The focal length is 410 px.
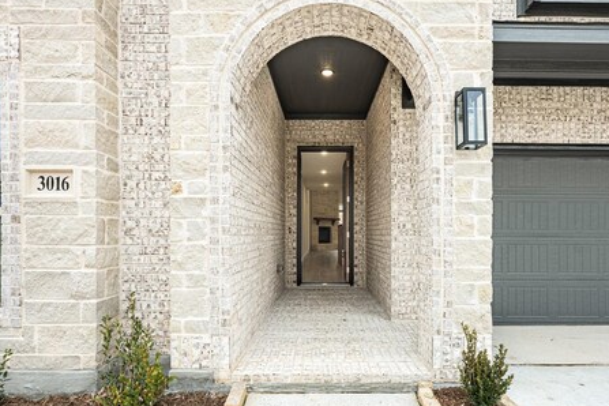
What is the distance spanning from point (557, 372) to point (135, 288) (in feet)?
12.2

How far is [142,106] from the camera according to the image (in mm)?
3476

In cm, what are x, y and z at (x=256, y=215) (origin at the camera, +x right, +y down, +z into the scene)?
(-53, 15, 465)

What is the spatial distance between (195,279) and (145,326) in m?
0.69

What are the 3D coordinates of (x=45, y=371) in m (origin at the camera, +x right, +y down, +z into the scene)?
(-1.92, 1.26, 3.11)

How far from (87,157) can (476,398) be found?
10.8ft

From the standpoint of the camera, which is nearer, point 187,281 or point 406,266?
point 187,281

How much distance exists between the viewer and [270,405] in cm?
292

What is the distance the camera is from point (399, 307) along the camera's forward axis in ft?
15.8

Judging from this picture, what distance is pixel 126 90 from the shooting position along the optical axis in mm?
3466

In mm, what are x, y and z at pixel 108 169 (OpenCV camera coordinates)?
(-1542, -260, 3304)

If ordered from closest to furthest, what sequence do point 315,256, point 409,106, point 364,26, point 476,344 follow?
point 476,344, point 364,26, point 409,106, point 315,256

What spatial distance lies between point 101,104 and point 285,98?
11.2ft

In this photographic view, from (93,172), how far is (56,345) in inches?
52.2

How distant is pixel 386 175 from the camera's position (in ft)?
17.8

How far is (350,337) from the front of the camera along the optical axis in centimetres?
408

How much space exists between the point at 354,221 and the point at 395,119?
8.73 feet

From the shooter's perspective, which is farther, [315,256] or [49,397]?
[315,256]

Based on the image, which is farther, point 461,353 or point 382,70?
point 382,70

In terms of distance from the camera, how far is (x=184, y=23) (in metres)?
3.26

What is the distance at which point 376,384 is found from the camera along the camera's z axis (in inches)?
122

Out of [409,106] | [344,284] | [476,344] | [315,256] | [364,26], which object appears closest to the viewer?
[476,344]

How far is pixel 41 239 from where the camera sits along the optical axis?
10.3ft
